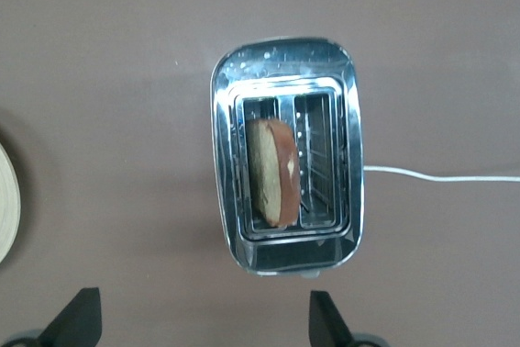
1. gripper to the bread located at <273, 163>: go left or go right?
right
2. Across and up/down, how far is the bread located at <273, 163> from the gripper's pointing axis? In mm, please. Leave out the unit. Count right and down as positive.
[51, -45]
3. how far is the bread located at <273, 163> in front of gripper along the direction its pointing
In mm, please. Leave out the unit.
177
